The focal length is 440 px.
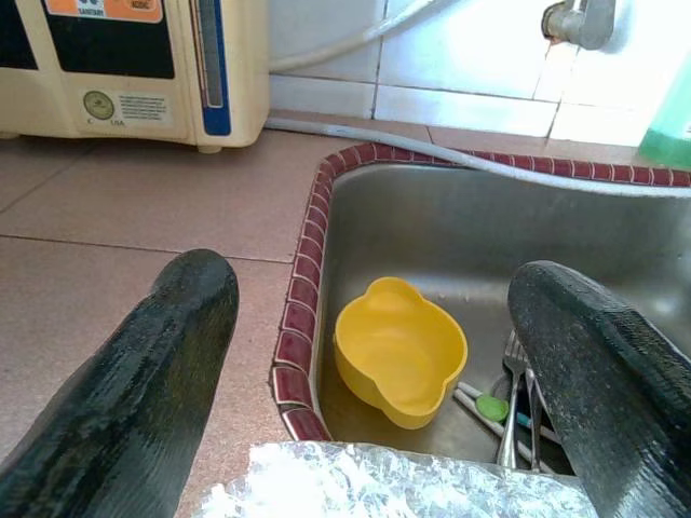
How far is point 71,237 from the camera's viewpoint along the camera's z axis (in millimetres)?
245

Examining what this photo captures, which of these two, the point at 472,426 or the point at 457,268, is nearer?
the point at 472,426

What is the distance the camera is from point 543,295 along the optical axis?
8.9 centimetres

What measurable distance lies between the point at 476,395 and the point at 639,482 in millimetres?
327

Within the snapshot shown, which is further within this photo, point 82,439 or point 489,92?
point 489,92

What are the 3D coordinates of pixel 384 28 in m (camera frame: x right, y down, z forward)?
(0.035, -0.220, 0.413)

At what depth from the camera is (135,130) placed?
0.302 metres

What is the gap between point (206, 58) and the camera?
279 mm

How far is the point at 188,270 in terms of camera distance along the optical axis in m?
0.088

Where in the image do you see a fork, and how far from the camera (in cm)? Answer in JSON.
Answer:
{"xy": [511, 406], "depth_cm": 36.4}

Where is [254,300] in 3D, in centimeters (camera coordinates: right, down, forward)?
(-4.8, 2.2, 22.0)

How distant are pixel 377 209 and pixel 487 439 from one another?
21.7cm

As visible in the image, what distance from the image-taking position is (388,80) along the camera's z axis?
44.5 centimetres

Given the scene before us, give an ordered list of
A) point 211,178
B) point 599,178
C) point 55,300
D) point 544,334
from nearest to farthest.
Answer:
1. point 544,334
2. point 55,300
3. point 211,178
4. point 599,178

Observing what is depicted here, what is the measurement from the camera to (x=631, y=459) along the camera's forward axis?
6.4 centimetres

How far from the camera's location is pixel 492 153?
1.367 feet

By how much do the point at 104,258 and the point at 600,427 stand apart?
0.239 metres

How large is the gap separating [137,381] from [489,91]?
0.471m
